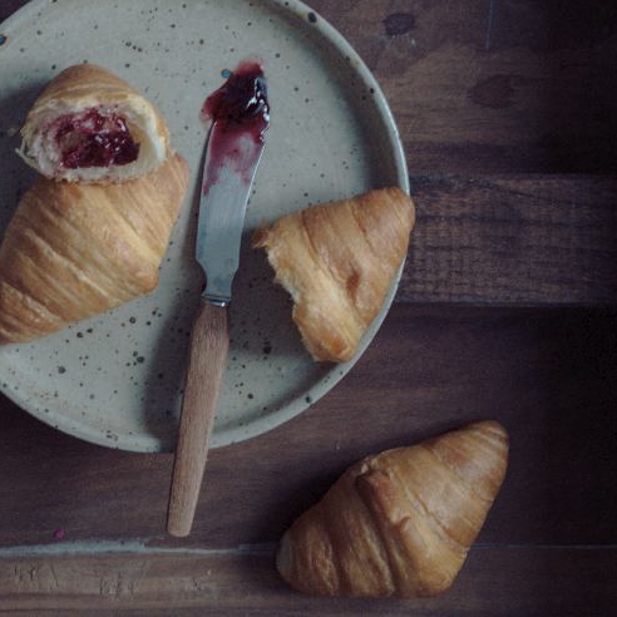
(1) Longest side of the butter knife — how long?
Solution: approx. 199 mm
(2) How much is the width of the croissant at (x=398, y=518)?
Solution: approx. 65 mm
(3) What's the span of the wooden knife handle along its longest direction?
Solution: approx. 96 mm
